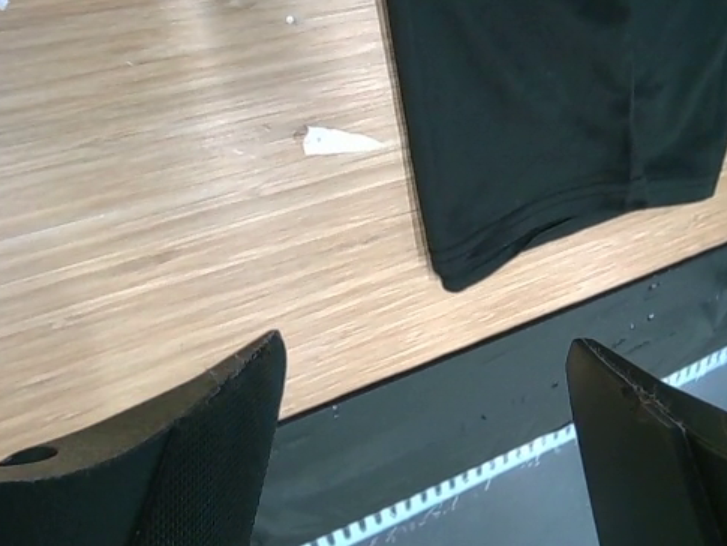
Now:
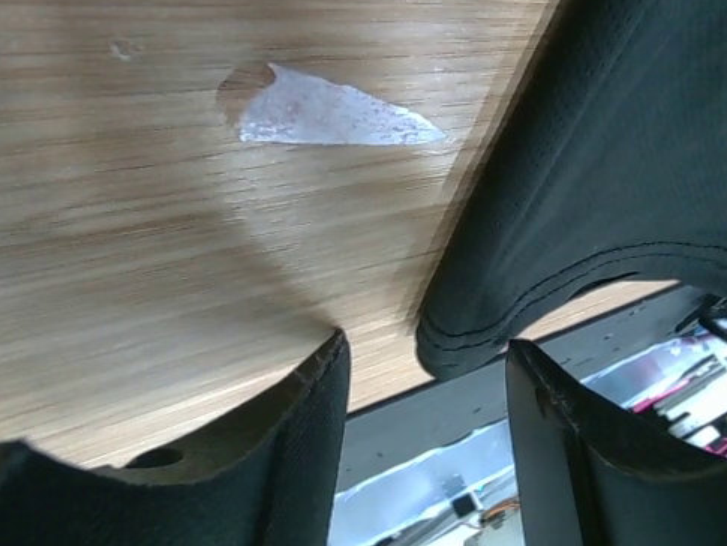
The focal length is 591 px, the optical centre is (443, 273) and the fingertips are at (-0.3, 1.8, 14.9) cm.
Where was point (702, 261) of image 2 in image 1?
[592, 196]
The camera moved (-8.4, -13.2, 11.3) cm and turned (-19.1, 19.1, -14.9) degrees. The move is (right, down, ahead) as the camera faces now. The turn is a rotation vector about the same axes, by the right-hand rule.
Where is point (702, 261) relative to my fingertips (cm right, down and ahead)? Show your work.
In image 1: (592, 196)
Lens distortion: small
Corrected for the turn = (592, 196) rotated by (19.1, -19.1, 14.9) degrees = (439, 5)
Shift in x = 439 − 702 = -263 px
Pixels from centre = 439 − 443 = -4 px
Depth = (focal length × move right − pixels from centre × move ahead) ÷ shift = (591 × (-8.4) − (-4) × 11.3) ÷ (-263) = (-4964.4 − (-45.2)) ÷ (-263) = -4919.2 ÷ (-263) = 18.7 cm
Right of the camera = (x − centre x) × depth ÷ focal length = (702 − 443) × 18.7 ÷ 591 = 8.2 cm
Down from the camera = (y − centre y) × depth ÷ focal length = (261 − 273) × 18.7 ÷ 591 = -0.4 cm
From the fingertips = (right, down, depth) − fingertips = (8.2, -0.4, 18.7) − (-0.3, 1.8, 14.9) = (8.5, -2.2, 3.8) cm
Between the fingers? no
